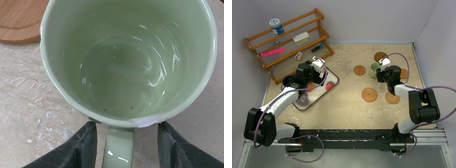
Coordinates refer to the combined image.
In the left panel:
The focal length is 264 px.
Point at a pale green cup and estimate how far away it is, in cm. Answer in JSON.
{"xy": [128, 42], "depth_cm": 18.9}
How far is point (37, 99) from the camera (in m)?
0.21
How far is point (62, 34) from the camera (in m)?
0.15
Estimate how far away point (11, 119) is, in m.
0.20
